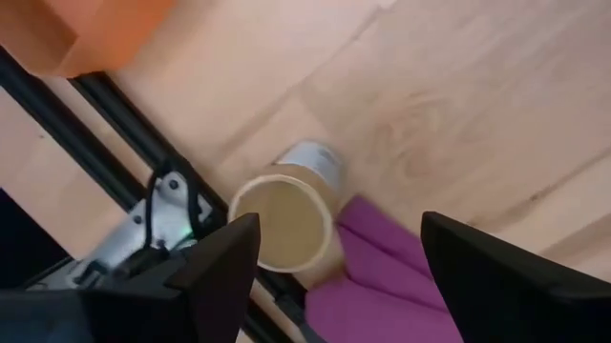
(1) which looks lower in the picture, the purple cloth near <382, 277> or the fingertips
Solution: the purple cloth near <382, 277>
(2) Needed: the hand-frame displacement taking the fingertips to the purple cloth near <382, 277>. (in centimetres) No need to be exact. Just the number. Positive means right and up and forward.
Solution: 5, -12, 12
